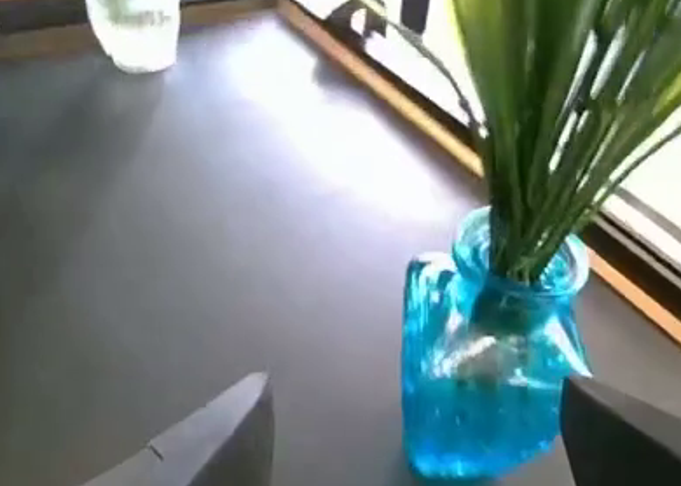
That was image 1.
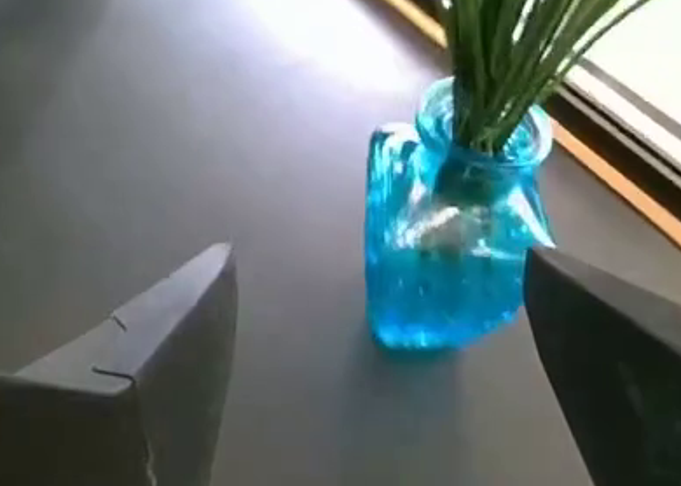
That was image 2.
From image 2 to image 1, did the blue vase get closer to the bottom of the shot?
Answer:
yes
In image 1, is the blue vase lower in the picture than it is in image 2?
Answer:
yes
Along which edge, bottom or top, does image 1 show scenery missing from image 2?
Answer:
top
